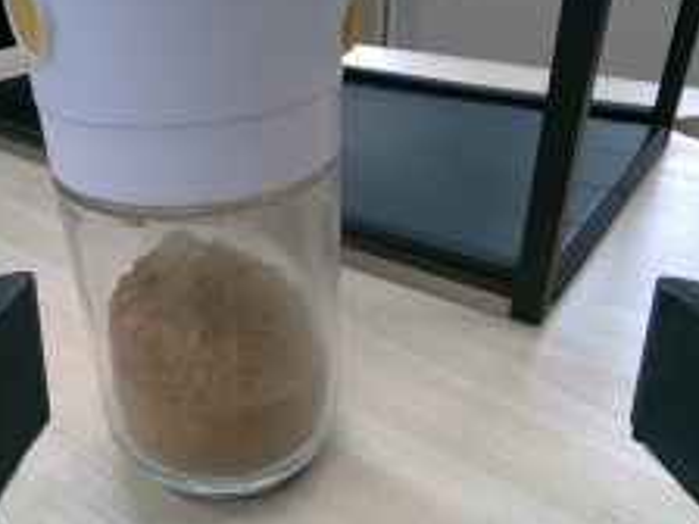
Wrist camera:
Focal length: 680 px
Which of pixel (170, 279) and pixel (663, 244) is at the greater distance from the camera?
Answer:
pixel (663, 244)
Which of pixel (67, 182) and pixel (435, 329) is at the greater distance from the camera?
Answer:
pixel (435, 329)
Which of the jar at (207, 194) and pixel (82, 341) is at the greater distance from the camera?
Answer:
pixel (82, 341)
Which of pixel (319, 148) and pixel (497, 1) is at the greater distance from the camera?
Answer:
pixel (497, 1)
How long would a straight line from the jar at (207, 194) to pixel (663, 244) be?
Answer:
around 21.6 cm
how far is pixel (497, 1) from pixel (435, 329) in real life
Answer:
around 144.2 cm
